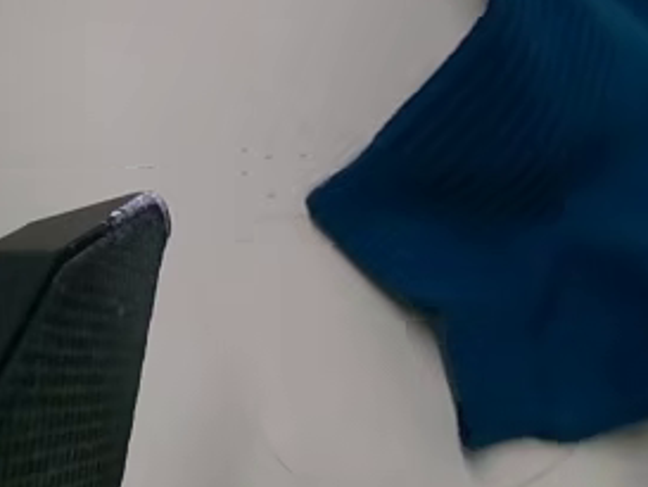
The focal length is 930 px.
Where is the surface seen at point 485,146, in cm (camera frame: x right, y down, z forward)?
(3.4, -2.0, 19.4)

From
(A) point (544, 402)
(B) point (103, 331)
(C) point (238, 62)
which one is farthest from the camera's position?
(C) point (238, 62)

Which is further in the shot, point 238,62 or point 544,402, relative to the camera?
point 238,62

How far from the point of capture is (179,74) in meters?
0.22

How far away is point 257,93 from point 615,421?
107mm

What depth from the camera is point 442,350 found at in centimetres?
18.9

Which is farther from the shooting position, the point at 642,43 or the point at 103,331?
the point at 642,43

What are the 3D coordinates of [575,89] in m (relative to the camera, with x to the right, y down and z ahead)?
(0.055, -0.033, 0.197)

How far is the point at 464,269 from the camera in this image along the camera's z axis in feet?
0.64

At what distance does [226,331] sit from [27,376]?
4.64 inches

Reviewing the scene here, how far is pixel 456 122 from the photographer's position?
19.2cm

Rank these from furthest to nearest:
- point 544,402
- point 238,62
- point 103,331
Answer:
point 238,62 > point 544,402 > point 103,331

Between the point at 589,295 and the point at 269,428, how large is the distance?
0.232ft

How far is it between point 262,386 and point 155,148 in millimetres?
60

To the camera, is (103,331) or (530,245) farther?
(530,245)

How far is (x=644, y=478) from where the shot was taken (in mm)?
180

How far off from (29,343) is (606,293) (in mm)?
146

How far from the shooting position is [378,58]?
8.91 inches

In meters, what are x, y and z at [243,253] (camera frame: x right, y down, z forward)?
(-0.016, 0.002, 0.197)

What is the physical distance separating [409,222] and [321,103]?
0.04m

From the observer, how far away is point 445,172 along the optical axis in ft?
0.64

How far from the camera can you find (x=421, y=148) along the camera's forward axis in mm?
194

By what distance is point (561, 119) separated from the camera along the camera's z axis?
0.20 metres
